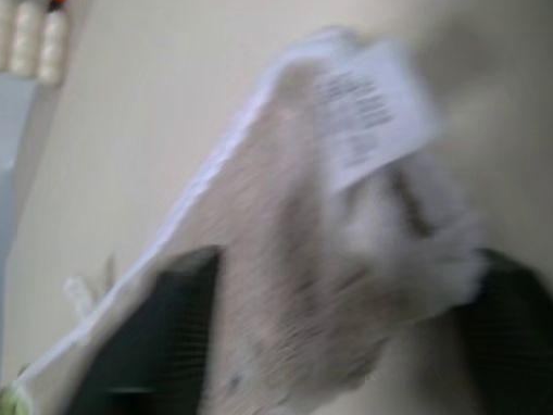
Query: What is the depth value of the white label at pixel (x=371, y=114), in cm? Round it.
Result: 9
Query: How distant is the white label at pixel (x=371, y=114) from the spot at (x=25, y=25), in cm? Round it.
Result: 52
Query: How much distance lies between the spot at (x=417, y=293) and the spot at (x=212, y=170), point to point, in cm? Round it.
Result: 9
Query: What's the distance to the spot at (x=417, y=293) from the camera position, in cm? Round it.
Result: 8
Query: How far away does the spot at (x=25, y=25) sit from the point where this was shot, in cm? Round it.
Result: 48
